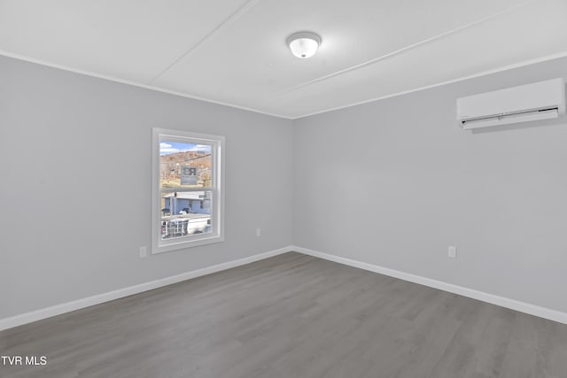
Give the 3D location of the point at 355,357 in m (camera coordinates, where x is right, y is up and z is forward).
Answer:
(0.55, -1.29, 2.13)

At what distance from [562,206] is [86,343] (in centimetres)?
442

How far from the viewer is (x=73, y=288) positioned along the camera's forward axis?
2891 millimetres

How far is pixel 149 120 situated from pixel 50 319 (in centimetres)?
230

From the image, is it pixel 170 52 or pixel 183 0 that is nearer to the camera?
pixel 183 0

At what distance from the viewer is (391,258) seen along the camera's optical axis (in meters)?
3.88

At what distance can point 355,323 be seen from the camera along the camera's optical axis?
2629mm

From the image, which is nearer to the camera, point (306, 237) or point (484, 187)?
point (484, 187)

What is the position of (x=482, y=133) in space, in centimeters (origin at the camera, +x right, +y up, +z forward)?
(219, 61, 307)

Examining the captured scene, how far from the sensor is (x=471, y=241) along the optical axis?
10.4 feet

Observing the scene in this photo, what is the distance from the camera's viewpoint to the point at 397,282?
3.64m

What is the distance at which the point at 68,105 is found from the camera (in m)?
2.86

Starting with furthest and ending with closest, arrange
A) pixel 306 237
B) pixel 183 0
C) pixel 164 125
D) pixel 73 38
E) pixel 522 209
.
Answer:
pixel 306 237 > pixel 164 125 > pixel 522 209 > pixel 73 38 > pixel 183 0

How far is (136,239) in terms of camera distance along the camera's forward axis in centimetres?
334

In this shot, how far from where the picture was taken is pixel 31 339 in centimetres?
236

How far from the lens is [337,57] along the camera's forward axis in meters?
2.61

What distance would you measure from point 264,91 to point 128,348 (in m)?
3.09

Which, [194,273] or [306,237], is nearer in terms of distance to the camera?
[194,273]

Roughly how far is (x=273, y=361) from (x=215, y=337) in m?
0.59

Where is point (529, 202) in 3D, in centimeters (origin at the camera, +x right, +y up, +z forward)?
(247, -13, 281)

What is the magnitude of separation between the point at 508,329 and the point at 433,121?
7.55 ft

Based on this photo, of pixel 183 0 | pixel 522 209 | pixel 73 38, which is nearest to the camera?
pixel 183 0

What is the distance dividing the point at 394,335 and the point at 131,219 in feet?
9.96
